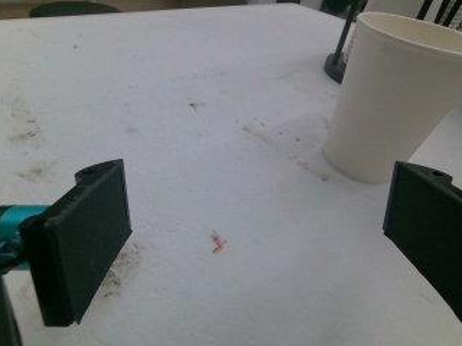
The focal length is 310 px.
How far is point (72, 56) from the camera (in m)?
0.293
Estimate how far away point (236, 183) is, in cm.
19.0
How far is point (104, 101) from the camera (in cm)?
24.0
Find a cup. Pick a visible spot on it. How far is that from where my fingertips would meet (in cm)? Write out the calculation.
Where the fingertips would meet: at (254, 193), depth ≈ 11.4 cm
Cup: at (417, 61), depth ≈ 15.2 cm
Forward = object depth - fingertip depth = 15.2 - 11.4 = 3.8 cm
Right of the fingertips ≈ 8.3 cm
Down from the fingertips ≈ -6.2 cm
Total distance = √(forward² + right² + down²) = √(3.8² + 8.3² + (-6.2)²) = 11.0 cm
